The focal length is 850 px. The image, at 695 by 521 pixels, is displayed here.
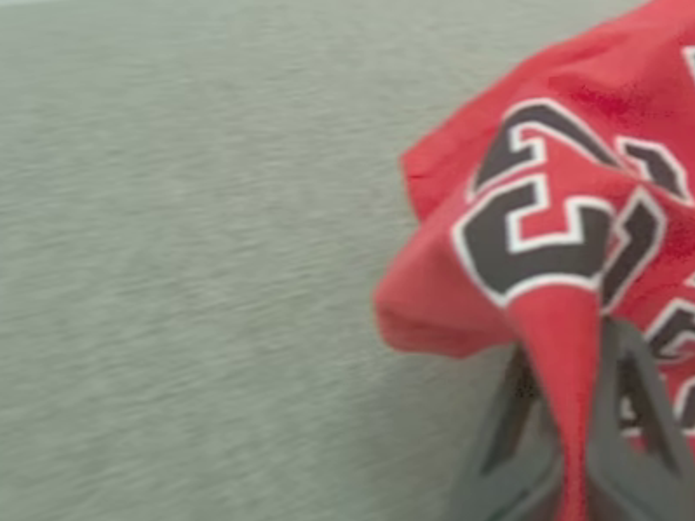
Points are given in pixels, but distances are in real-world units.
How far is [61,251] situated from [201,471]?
69mm

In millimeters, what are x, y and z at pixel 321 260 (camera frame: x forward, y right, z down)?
(197, -5, 0)

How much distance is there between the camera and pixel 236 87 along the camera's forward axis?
0.865 ft

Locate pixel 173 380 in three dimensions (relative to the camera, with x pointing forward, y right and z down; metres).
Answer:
(0.169, -0.032, 0.023)

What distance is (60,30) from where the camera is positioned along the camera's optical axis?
300 millimetres

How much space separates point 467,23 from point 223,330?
0.178m

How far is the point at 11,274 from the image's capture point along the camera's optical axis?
193 millimetres

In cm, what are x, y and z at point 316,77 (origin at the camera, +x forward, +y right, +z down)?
(27.0, -0.8, -5.6)

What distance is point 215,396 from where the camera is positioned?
16.6 cm

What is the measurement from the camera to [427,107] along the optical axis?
25.3 centimetres

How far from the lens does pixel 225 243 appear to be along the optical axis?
201 mm

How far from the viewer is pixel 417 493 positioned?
0.149 metres

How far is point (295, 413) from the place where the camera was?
0.534ft

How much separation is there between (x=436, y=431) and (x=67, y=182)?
0.370ft

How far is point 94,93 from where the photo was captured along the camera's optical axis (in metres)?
0.260
